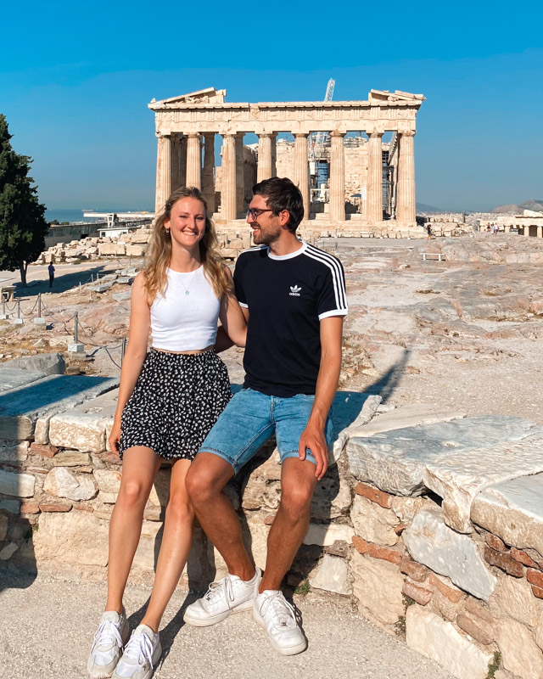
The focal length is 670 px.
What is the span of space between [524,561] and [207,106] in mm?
40758

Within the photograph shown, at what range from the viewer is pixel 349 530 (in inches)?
150

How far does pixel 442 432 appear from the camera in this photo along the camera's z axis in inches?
154

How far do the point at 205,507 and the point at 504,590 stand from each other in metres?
1.49

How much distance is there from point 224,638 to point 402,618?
0.95 metres

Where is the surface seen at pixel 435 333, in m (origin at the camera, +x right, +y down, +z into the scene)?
(3.33, -0.13, 13.53)

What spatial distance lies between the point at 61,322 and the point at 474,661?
1448 centimetres

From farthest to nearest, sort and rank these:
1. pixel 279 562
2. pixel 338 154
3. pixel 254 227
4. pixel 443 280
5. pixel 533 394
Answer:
pixel 338 154
pixel 443 280
pixel 533 394
pixel 254 227
pixel 279 562

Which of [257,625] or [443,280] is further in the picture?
[443,280]

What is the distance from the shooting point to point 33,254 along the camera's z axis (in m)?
30.8

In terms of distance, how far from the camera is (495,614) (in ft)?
9.86

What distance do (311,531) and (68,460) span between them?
5.22 ft

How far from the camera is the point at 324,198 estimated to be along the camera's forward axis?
5569 centimetres

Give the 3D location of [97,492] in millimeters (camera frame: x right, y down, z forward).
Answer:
(-1100, 966, 4211)

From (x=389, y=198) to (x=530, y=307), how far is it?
4209cm

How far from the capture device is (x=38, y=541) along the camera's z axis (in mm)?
4336

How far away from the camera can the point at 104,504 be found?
4.20 metres

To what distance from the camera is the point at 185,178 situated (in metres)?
44.2

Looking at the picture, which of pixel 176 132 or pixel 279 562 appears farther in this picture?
pixel 176 132

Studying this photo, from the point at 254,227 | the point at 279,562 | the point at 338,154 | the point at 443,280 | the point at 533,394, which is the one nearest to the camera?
the point at 279,562

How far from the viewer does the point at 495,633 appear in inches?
118

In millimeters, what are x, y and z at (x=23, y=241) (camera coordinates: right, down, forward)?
(-11095, -4381, 29844)

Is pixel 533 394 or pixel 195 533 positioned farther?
pixel 533 394
